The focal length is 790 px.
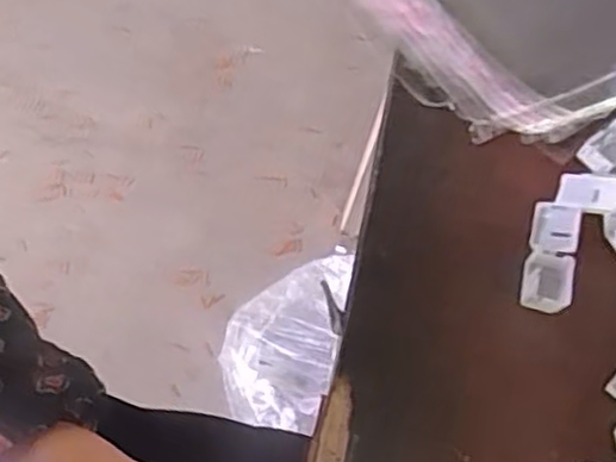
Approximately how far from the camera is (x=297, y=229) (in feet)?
3.942

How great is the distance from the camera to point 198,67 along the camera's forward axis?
132.8 cm

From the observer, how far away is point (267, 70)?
134.8cm

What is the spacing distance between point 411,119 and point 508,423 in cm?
15.9

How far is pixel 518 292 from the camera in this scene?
1.237 feet

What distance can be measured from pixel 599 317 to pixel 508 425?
6.8 centimetres

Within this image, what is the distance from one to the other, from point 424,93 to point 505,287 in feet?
0.369

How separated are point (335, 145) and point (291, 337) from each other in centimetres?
41.0

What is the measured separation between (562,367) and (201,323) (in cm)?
80.5

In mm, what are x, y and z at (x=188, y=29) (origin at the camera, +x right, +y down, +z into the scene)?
(-214, -352, 1382)

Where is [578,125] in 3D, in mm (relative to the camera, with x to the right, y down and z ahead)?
(127, -50, 404)

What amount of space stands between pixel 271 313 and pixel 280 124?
389 mm

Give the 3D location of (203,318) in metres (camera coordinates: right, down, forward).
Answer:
(-0.155, 0.126, 1.120)

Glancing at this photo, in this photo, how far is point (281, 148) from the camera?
1.278 metres

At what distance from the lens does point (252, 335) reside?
1.026 meters

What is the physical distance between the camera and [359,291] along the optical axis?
37.1 centimetres

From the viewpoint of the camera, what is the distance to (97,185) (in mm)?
1221

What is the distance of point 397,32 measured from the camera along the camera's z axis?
0.449 metres
